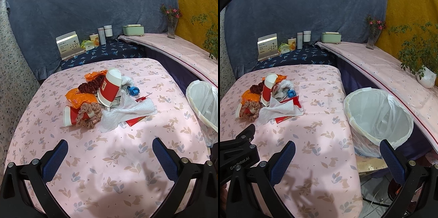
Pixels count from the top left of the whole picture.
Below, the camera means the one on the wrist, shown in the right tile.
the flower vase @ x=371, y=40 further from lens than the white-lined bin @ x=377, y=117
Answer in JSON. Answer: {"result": true}
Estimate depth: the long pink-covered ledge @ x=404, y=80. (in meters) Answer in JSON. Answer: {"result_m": 0.487}
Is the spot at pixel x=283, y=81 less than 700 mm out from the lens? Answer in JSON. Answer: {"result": true}
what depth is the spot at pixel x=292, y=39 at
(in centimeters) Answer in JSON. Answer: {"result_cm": 83.1}
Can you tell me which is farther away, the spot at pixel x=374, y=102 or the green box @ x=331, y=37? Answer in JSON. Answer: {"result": "green box @ x=331, y=37"}
